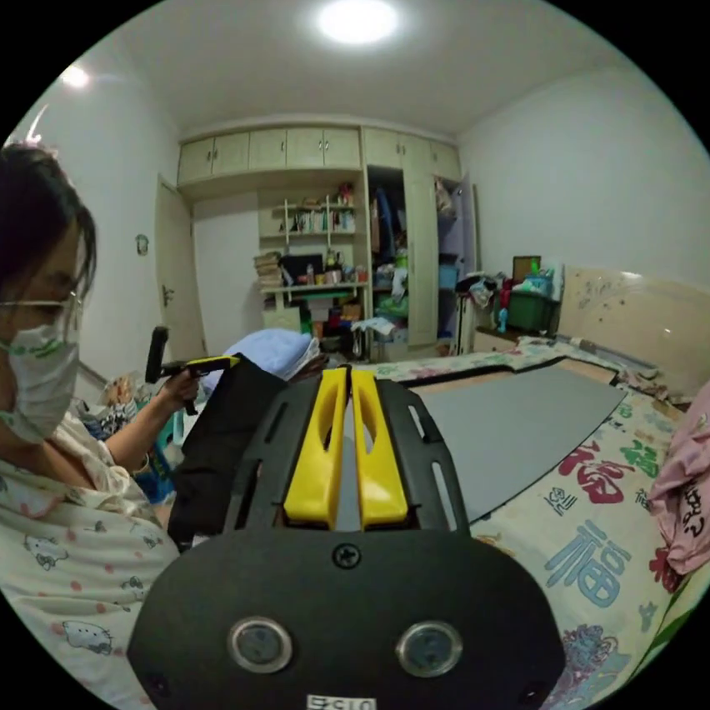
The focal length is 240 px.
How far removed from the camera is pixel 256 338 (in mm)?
1315

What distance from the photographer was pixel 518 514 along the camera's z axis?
0.448 m

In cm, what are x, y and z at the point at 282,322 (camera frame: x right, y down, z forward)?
(-132.5, -62.6, 428.4)

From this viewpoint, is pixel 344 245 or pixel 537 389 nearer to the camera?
pixel 537 389

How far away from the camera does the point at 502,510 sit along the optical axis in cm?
47.6

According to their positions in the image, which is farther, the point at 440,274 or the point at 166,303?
the point at 440,274

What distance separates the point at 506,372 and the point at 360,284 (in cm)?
336.4

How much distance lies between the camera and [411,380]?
53.98 inches

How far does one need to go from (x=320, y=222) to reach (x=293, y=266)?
1245 millimetres

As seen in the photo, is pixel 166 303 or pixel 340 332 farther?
pixel 340 332

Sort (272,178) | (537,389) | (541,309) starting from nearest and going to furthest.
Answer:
(537,389)
(541,309)
(272,178)

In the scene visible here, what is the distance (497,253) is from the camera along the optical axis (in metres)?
3.936

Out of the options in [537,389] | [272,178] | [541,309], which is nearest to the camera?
[537,389]

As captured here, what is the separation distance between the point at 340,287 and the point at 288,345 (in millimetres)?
3639

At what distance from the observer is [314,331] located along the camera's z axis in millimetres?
4749

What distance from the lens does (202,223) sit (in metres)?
4.377

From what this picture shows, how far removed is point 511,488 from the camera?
1.774ft

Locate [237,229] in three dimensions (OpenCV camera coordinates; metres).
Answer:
(-2.580, -2.854, 4.568)

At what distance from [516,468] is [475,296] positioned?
3.579 metres

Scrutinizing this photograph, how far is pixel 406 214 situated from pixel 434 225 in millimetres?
676

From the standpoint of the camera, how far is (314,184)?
443.3 cm

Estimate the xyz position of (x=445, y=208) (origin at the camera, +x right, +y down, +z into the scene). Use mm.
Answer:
(1994, -3264, 4576)

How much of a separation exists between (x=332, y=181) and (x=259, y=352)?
189.88 inches
